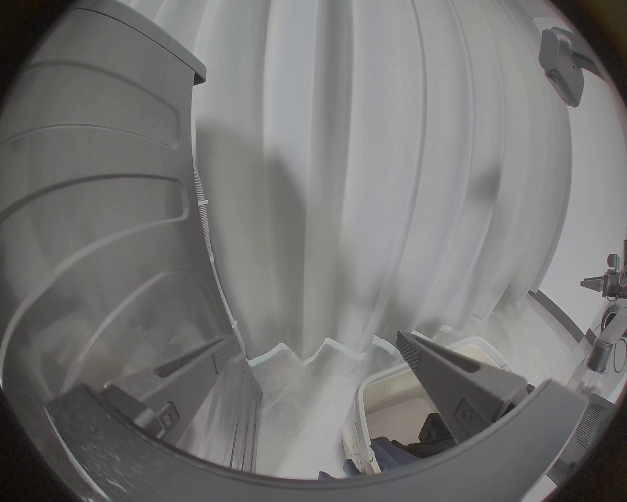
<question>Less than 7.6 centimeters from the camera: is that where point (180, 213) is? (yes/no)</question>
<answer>no</answer>
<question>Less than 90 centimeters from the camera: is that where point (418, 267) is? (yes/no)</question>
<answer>yes</answer>
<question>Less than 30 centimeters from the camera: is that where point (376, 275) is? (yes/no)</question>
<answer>no</answer>
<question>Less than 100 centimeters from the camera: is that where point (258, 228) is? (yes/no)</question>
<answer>yes</answer>
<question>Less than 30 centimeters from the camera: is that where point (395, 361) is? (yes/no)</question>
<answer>no</answer>
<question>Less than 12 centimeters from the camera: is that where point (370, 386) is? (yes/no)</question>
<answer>no</answer>
